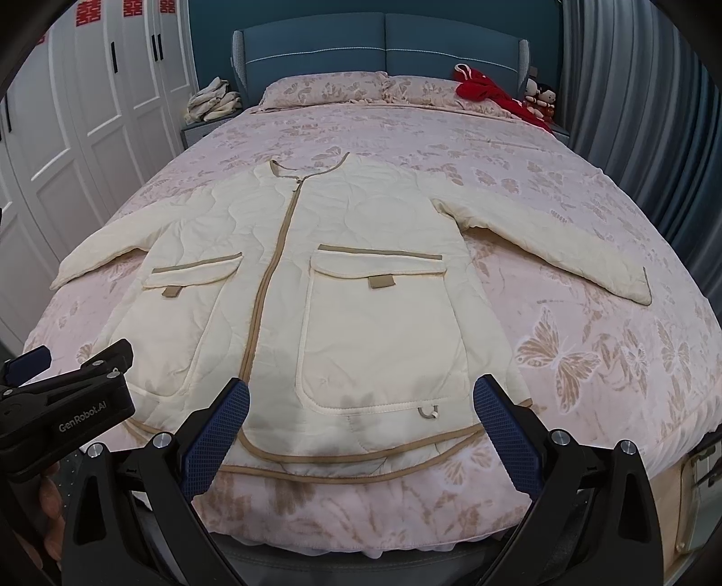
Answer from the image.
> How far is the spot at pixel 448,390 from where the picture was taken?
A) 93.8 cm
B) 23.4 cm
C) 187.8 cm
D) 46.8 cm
B)
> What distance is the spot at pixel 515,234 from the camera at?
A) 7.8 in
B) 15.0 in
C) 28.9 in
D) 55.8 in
B)
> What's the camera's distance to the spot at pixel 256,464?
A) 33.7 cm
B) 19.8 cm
B)
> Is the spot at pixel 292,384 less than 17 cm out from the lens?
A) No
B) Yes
A)
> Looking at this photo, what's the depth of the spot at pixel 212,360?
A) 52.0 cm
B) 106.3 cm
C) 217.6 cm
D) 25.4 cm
D)
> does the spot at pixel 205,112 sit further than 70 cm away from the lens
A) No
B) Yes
B)
